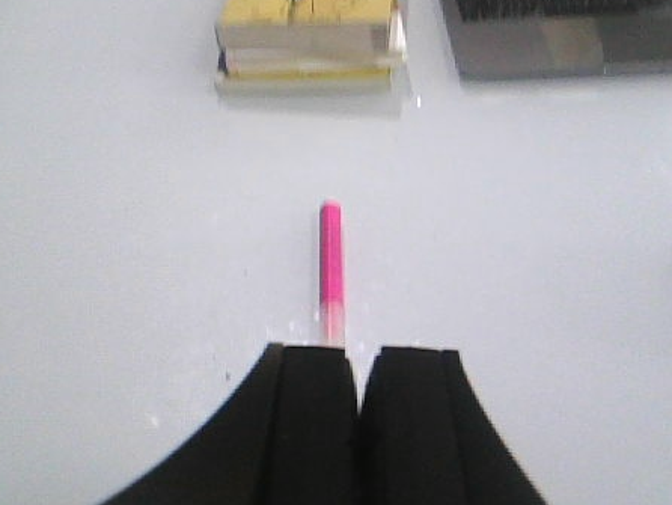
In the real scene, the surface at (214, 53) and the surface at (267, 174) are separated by 185mm, point to point.
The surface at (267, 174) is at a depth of 582mm.
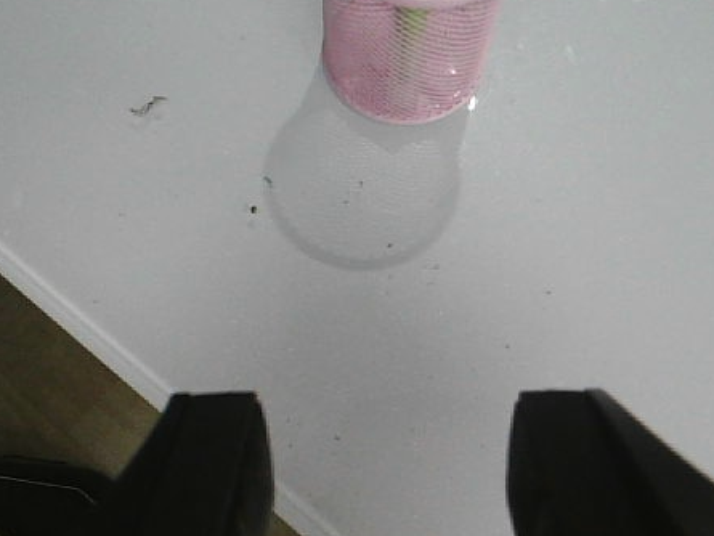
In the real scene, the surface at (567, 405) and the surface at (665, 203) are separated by 302mm, point to point.
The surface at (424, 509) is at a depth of 325mm.
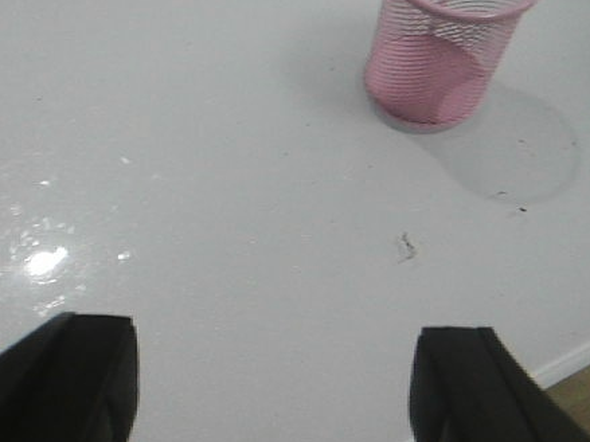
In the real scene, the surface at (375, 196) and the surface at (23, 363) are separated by 327mm, point to point.
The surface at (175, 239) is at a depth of 385mm.
